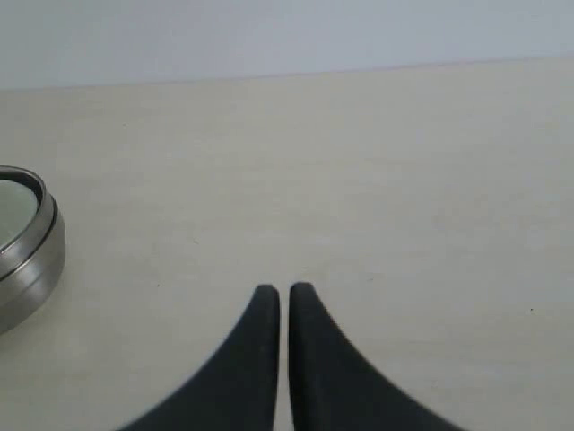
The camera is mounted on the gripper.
Q1. From this vantage point, how far off is the surface at column 351, row 283, in m?
A1. As far as I can tell, the surface at column 351, row 283 is 0.334 metres from the camera.

Q2. From this vantage point, how far off is the surface at column 256, row 224, in m?
A2. As far as I can tell, the surface at column 256, row 224 is 0.397 metres from the camera.

Q3. From this vantage point, how far off is the surface at column 462, row 373, in m?
A3. As far as I can tell, the surface at column 462, row 373 is 0.272 metres from the camera.

Q4. From this vantage point, how far off is the surface at column 538, row 307, in m?
A4. As far as I can tell, the surface at column 538, row 307 is 0.305 metres from the camera.

Q5. From this vantage point, how far off is the surface at column 419, row 181, in m?
A5. As far as I can tell, the surface at column 419, row 181 is 0.429 metres from the camera.

Q6. From this vantage point, how far off is the surface at column 471, row 184, in m?
A6. As far as I can tell, the surface at column 471, row 184 is 0.419 metres from the camera.

Q7. Less than 0.3 metres between the lens and the surface at column 110, row 192?
A7. no

